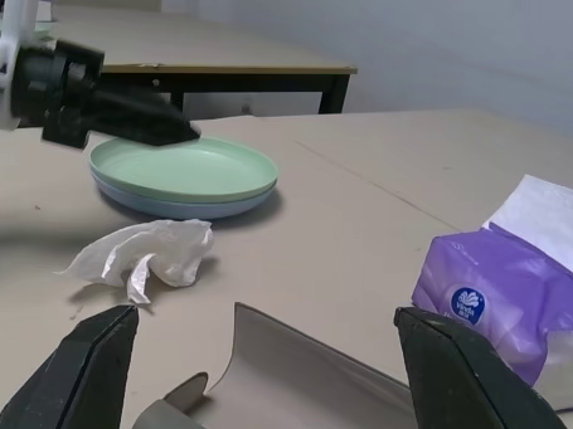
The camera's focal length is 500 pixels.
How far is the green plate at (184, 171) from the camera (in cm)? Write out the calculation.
Physical span ≈ 18.5 cm
Opposite edges: (93, 171), (277, 171)
Span in the image = 277 - 93 = 184 px
Depth = focal length × physical span / span in the image = 500 × 18.5 / 184 = 50.3 cm
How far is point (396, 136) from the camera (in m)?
0.821
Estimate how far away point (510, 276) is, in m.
0.313
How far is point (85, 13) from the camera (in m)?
1.814
